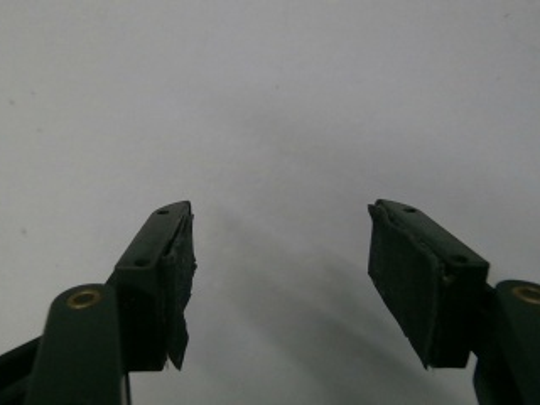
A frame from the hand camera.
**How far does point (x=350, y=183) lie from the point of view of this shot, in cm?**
13.7

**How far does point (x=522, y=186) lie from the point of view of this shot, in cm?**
13.9

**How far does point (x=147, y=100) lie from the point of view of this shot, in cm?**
15.4

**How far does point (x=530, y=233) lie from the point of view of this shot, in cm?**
13.3

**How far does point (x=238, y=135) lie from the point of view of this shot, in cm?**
14.6

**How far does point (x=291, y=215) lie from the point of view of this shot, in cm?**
13.4

